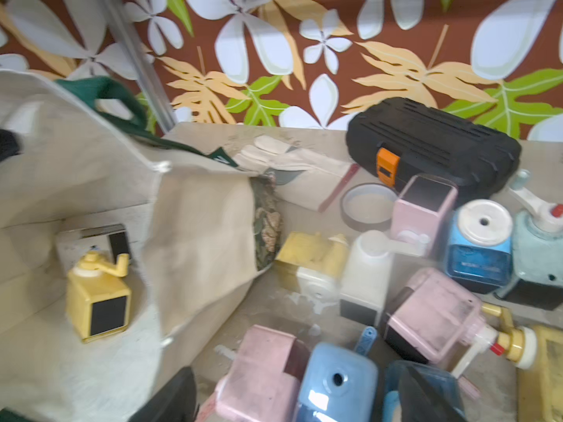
The approach depth from the fingertips to the blue sharpener seen at x=331, y=401 is about six centimetres.
The horizontal and vertical correction to target the blue sharpener seen at x=331, y=401 is three centimetres to the right and eleven centimetres down.
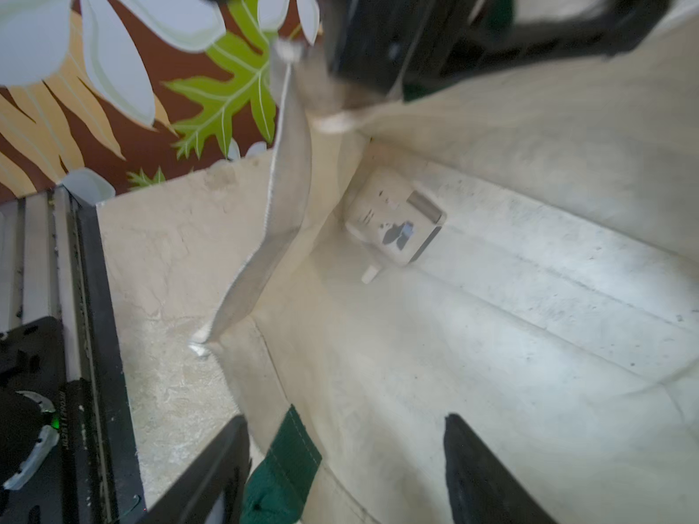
The approach depth from the fingertips to the strap seen at x=286, y=458 is about three centimetres.
The horizontal and vertical correction to target the strap seen at x=286, y=458 is three centimetres to the left and seven centimetres down.
